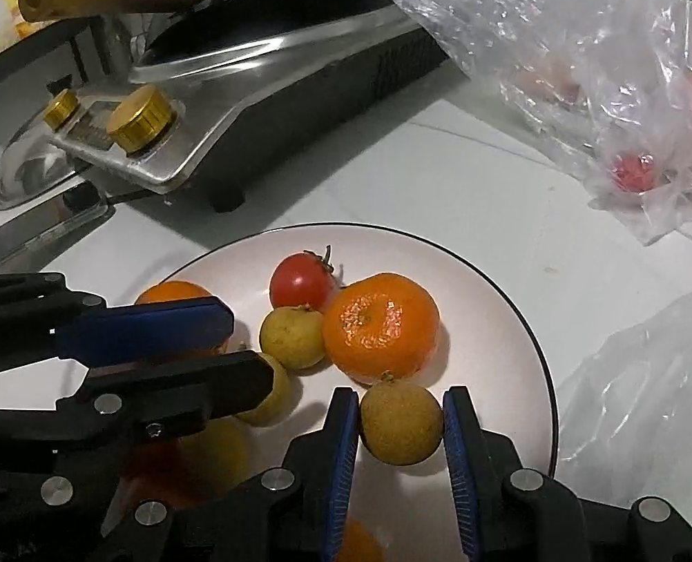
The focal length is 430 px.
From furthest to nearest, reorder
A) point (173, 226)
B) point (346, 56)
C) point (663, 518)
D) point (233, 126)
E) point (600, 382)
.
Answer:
point (173, 226), point (346, 56), point (233, 126), point (600, 382), point (663, 518)

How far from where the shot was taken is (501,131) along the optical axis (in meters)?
0.300

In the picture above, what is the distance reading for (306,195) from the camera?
0.274m

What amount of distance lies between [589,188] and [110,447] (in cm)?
27.3

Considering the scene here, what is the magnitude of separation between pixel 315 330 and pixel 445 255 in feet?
0.192

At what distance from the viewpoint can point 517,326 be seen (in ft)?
0.444

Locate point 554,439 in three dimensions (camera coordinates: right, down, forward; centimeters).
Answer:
(5.8, 4.5, 10.4)

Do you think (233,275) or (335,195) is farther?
(335,195)

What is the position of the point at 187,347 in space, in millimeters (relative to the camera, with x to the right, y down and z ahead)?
(-55, 22, 137)

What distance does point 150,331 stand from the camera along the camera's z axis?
0.417 feet

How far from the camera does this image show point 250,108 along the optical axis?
20.9 cm

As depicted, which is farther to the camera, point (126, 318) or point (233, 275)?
point (233, 275)

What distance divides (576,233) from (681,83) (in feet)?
0.390

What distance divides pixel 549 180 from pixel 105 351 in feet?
0.847

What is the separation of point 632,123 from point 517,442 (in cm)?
20.2

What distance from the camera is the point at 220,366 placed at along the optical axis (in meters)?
0.108

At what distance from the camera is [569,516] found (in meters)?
0.061

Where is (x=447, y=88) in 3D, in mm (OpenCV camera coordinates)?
(95, -189, 378)

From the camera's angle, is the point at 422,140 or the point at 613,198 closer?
the point at 613,198

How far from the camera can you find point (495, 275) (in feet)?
0.645

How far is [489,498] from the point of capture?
73mm

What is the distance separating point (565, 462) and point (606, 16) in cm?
23.9

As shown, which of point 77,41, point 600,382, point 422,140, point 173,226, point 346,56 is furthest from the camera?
point 77,41
